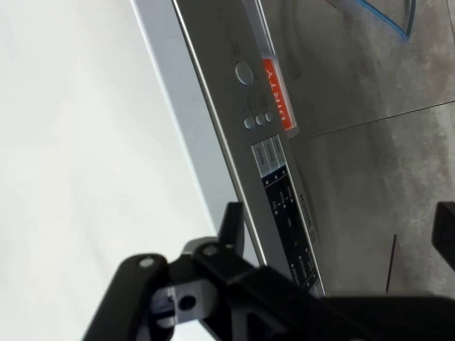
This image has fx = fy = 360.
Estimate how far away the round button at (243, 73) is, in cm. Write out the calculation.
Actual span ≈ 2.1 cm
Opposite edges: (239, 62), (248, 85)
Span in pixels = √((248 - 239)² + (85 - 62)²) = 25 px
Depth = focal length · actual span / span in pixels = 360 · 2.1 / 25 = 30.2 cm
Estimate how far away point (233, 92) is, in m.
0.29
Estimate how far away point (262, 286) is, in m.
0.09
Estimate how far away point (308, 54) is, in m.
1.00
